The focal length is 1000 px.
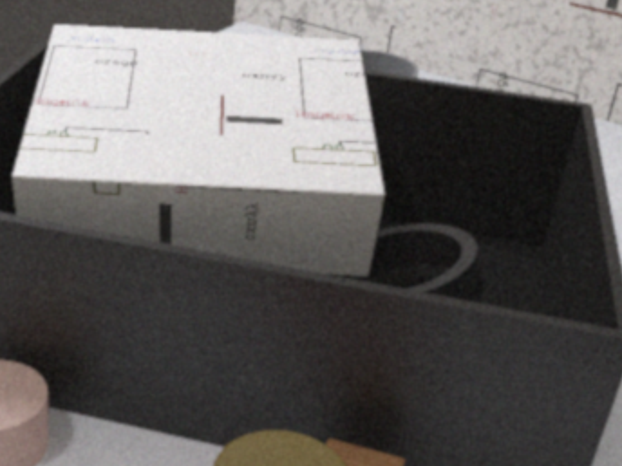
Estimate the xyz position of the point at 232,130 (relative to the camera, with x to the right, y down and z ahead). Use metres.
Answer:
(-0.046, -0.059, 0.581)

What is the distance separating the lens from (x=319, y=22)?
115.0 centimetres

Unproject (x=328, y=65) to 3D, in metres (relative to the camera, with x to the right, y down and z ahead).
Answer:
(0.010, -0.107, 0.645)

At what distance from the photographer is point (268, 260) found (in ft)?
1.899

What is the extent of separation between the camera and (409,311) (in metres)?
0.492

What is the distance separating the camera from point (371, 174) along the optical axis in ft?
1.847

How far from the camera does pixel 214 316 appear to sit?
0.513 m

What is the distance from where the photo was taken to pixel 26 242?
511mm

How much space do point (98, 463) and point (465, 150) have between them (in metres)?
0.376

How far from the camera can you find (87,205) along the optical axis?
0.544 metres

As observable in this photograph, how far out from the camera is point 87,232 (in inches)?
19.92
